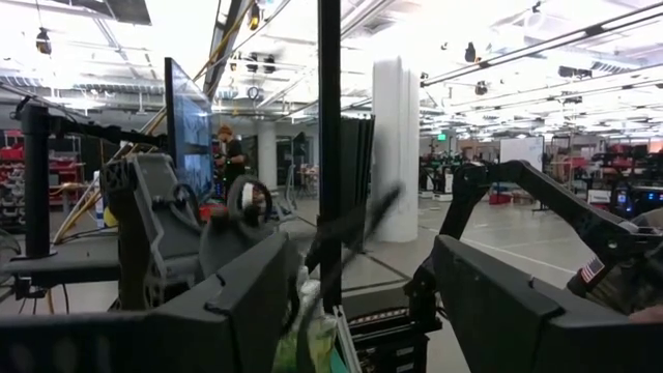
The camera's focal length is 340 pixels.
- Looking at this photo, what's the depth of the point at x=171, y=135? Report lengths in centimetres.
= 84.7
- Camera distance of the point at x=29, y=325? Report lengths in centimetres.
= 3.5
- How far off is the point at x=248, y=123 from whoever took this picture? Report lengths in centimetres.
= 545.2
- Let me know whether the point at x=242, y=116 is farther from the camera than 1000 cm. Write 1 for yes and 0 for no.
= 0
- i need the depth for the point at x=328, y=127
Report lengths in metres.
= 0.645
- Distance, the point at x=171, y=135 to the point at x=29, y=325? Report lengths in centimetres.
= 90.9
